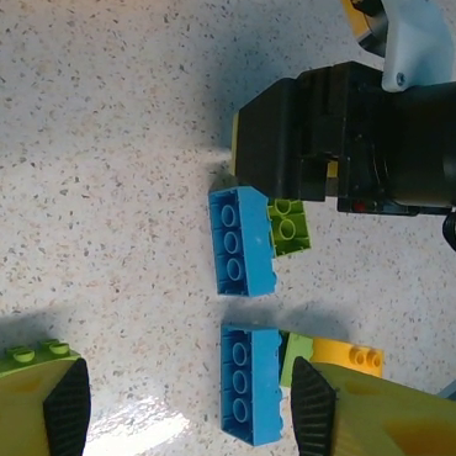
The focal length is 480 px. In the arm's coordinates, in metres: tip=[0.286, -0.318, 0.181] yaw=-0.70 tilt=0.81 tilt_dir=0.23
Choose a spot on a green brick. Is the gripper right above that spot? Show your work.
Green brick: pixel (0, 361)
Where the gripper would land: (9, 321)
Error right in the picture ≈ -0.007 m
Error up in the picture ≈ -0.016 m
Picture right, in the arm's axes = (cos(yaw), sin(yaw)) = (cos(-0.70), sin(-0.70)) = (0.765, -0.644)
Picture up, in the arm's axes = (-sin(yaw), cos(yaw)) = (0.644, 0.765)
Move = error right · picture right + error up · picture up = -0.007 · (0.765, -0.644) + (-0.016) · (0.644, 0.765) = (-0.016, -0.008) m
Goal = tip + move = (0.286, -0.318) + (-0.016, -0.008) = (0.270, -0.326) m
Length of the move = √((-0.016)² + (-0.008)²) = 0.018 m
Lined up (within 0.02 m)? 0.018 < 0.02, so yes
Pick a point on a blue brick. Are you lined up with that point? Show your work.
Blue brick: pixel (249, 383)
Where the gripper would land: (9, 321)
Error right in the picture ≈ 0.128 m
Error up in the picture ≈ -0.037 m
Picture right, in the arm's axes = (cos(yaw), sin(yaw)) = (cos(-0.70), sin(-0.70)) = (0.765, -0.644)
Picture up, in the arm's axes = (-sin(yaw), cos(yaw)) = (0.644, 0.765)
Move = error right · picture right + error up · picture up = 0.128 · (0.765, -0.644) + (-0.037) · (0.644, 0.765) = (0.074, -0.111) m
Goal = tip + move = (0.286, -0.318) + (0.074, -0.111) = (0.360, -0.429) m
Length of the move = √(0.074² + (-0.111)²) = 0.133 m
Lined up (within 0.02 m)? 0.133 ≥ 0.02, so no
